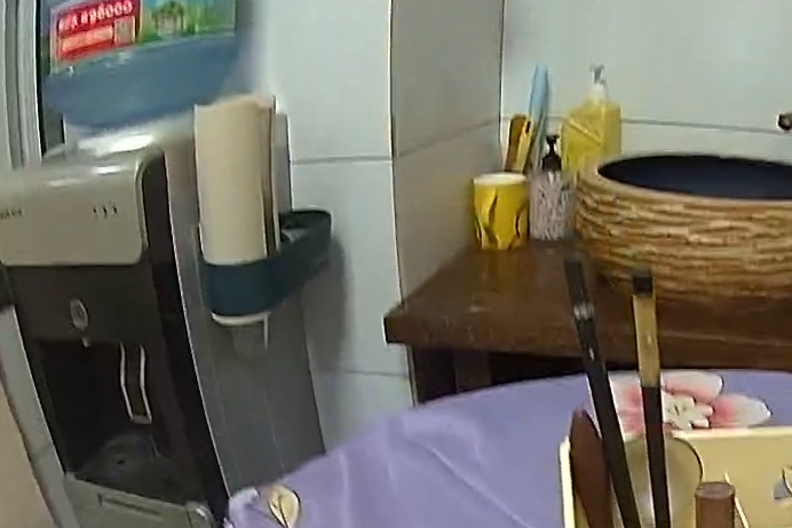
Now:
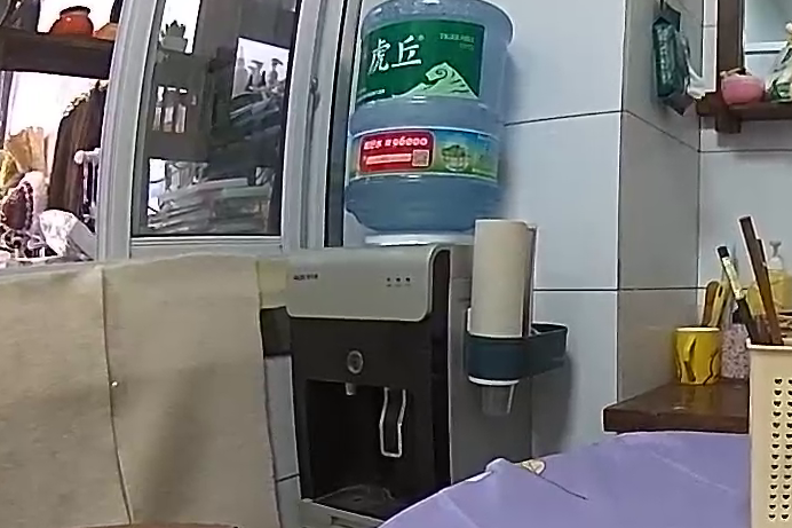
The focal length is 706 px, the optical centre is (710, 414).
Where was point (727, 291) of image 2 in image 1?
[536, 128]
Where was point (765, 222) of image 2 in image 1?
[585, 45]
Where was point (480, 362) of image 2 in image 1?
[219, 296]
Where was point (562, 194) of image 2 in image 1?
[319, 37]
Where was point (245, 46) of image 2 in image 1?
out of view
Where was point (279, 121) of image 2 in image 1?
out of view
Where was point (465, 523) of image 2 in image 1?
out of view
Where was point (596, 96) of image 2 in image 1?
out of view
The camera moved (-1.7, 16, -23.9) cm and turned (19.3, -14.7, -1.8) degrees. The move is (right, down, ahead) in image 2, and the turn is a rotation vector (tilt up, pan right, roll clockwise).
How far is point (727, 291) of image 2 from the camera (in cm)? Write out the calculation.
In image 1: (536, 128)
Lens distortion: too large to triangulate
Estimated depth ≈ 140.7 cm
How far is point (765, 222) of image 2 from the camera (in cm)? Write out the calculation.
In image 1: (585, 45)
Lens distortion: too large to triangulate
Estimated depth ≈ 142.6 cm
